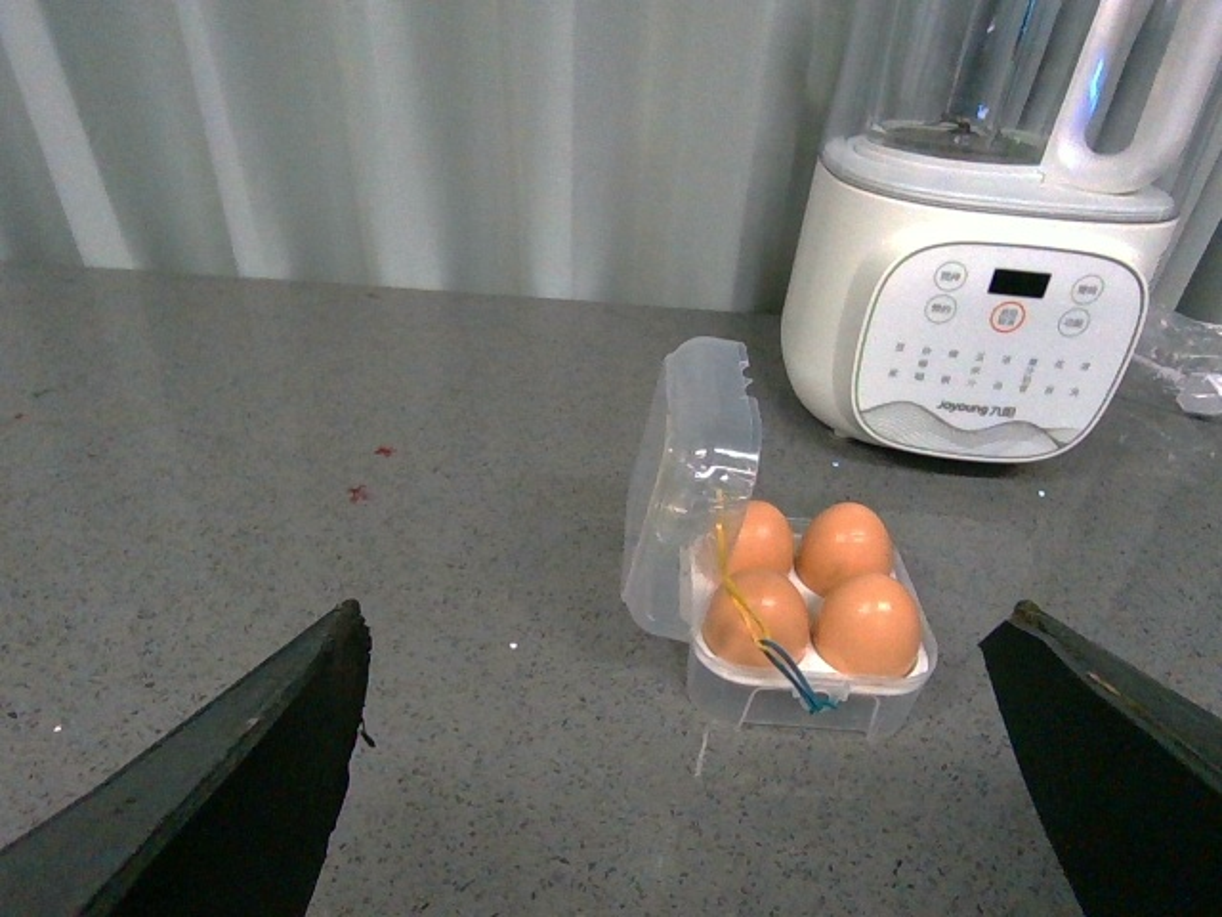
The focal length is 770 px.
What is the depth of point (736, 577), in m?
0.31
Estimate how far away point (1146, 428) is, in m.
0.57
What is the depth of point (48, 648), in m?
0.33
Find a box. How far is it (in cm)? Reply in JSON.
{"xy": [697, 459], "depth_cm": 25.0}
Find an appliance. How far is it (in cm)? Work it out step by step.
Location: (999, 186)
Edges: (817, 164), (1163, 251)
Size in pixels = √((1163 - 817)² + (251 - 164)²) = 357 px
Real size ≈ 19.7 cm
Depth = focal length × real size / size in pixels = 770 × 19.7 / 357 = 42.5 cm
